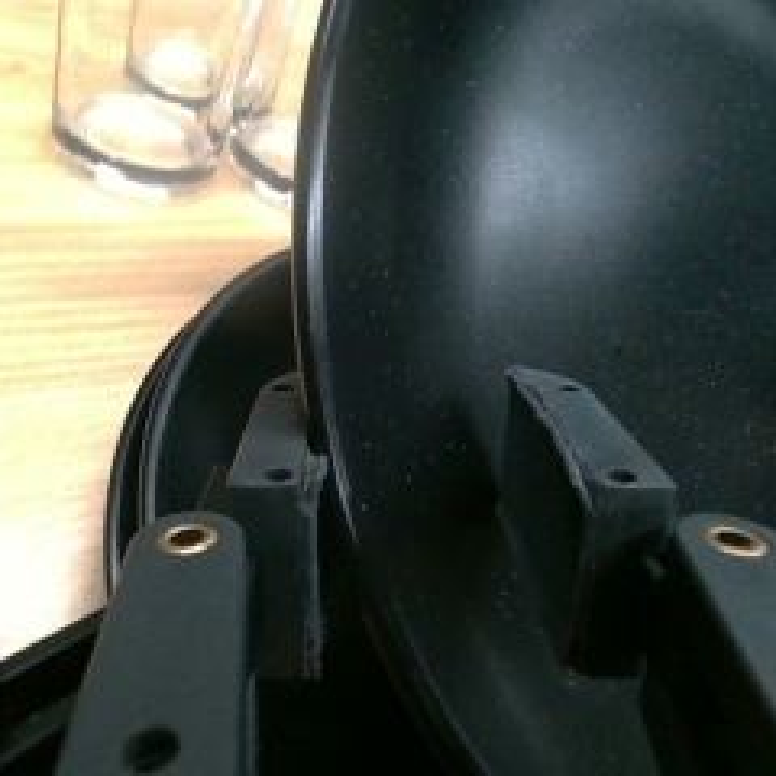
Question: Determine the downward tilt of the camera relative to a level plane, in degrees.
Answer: 38°

